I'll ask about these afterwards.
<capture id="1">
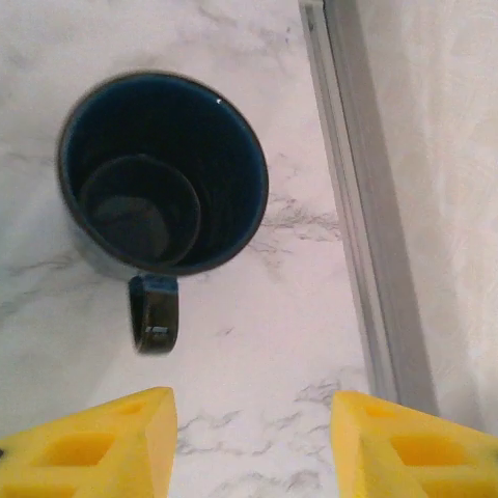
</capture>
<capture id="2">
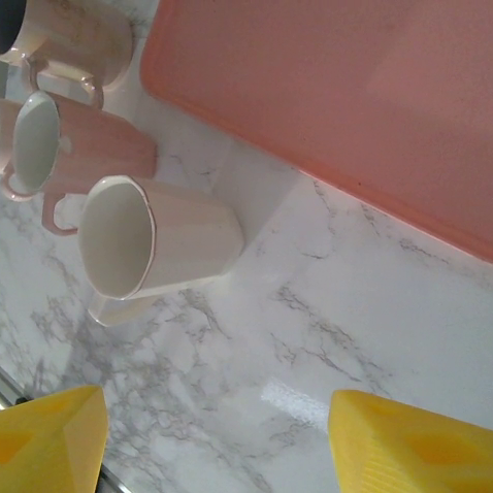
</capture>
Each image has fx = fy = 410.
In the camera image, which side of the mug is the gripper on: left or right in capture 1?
right
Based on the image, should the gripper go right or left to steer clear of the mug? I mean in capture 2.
right
